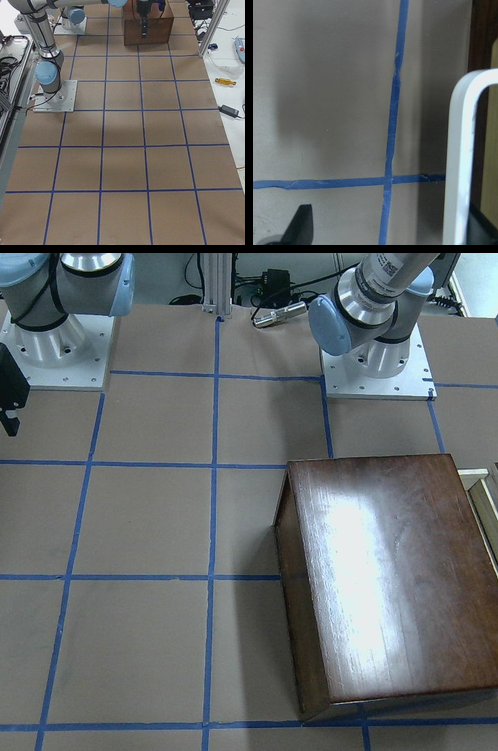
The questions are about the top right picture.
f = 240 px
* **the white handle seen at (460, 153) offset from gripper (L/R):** 1.9 in to the right.
